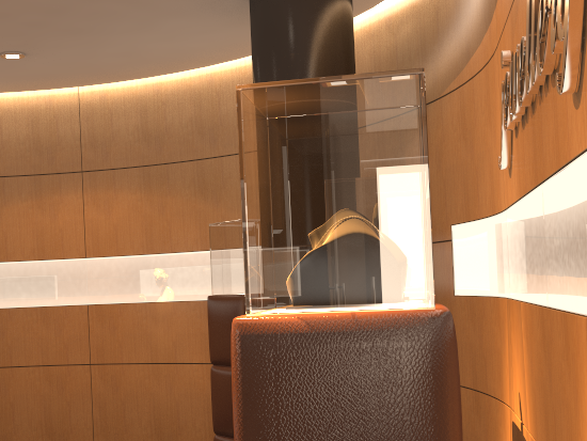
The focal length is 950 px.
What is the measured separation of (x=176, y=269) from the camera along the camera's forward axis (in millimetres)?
7793

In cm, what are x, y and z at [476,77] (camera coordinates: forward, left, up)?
(507, -94, 73)

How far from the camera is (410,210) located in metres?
2.01

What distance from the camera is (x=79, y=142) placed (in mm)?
8093

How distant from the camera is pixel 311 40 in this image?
5.50 meters

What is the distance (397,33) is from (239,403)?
4.54 m

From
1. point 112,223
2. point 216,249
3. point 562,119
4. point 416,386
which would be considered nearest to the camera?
point 416,386

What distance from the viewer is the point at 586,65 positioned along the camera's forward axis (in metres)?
2.32

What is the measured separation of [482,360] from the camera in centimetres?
510

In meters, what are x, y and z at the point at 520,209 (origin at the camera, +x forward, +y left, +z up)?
(3.86, -0.89, 0.04)

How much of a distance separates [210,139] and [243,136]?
566 cm

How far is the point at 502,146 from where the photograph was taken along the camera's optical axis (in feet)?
13.2

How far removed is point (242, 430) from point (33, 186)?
6.51 metres

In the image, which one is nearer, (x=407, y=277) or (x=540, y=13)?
(x=407, y=277)

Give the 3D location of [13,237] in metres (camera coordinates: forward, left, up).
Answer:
(8.07, 2.44, -0.14)

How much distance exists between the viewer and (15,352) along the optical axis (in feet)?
26.3

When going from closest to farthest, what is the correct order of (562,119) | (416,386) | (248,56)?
(416,386)
(562,119)
(248,56)

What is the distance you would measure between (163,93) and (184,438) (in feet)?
9.42

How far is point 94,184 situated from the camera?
805cm

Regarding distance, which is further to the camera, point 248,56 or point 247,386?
point 248,56

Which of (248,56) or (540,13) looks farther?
(248,56)

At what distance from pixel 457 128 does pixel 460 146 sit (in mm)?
113

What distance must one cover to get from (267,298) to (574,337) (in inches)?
39.8
